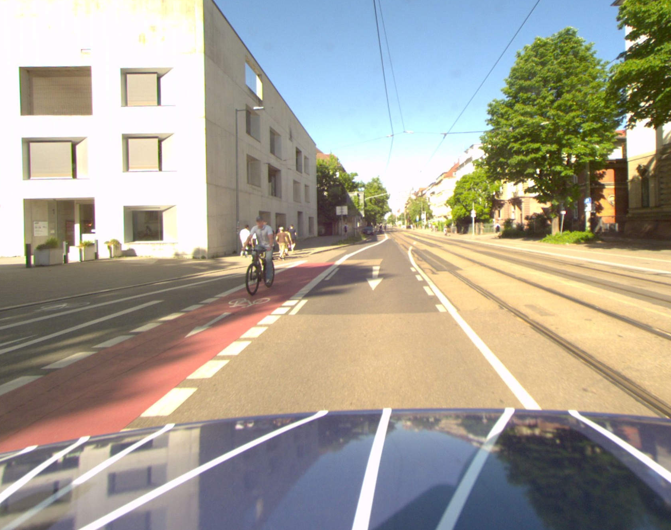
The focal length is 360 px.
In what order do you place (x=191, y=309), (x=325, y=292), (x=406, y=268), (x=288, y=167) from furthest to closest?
(x=288, y=167) → (x=406, y=268) → (x=325, y=292) → (x=191, y=309)

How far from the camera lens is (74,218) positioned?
23.3 m

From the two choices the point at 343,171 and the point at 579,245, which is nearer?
the point at 579,245

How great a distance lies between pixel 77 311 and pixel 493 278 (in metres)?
10.2

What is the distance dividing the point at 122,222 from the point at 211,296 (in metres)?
12.7

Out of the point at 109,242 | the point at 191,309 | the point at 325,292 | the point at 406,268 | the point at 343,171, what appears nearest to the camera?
the point at 191,309

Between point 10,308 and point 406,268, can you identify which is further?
point 406,268

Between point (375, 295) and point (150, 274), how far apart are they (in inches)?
385

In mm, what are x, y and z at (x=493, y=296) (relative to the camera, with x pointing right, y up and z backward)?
(3472, -684, -7571)

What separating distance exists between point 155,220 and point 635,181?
3455 centimetres

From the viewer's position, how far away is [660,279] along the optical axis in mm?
8615

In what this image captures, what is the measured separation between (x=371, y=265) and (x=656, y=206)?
916 inches

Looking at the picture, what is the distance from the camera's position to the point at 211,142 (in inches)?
762

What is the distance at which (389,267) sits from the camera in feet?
44.6

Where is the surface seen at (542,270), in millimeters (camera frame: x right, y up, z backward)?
(6758, -209, -10970)

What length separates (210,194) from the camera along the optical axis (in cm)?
1936

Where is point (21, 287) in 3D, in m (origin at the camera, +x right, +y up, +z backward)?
(-8.87, -0.55, -12.03)

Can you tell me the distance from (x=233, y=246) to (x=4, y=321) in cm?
1406

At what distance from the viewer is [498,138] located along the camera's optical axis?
949 inches

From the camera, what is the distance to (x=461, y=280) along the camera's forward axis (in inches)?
396

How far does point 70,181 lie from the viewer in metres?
19.8

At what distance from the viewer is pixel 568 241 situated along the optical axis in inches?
920

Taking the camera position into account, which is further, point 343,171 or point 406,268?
point 343,171
